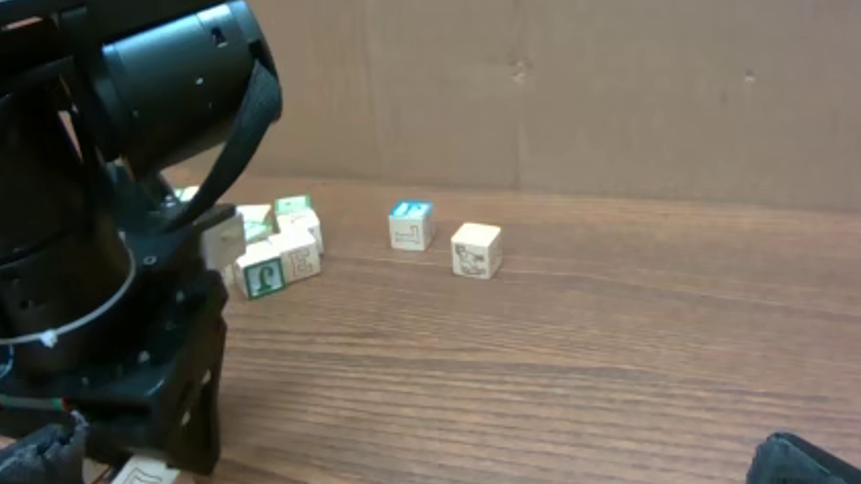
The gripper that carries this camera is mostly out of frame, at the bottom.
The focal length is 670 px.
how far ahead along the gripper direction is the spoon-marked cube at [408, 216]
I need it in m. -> Around 0.419 m.
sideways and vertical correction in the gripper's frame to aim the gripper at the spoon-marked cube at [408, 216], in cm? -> Left 2.2 cm, down 14.9 cm.
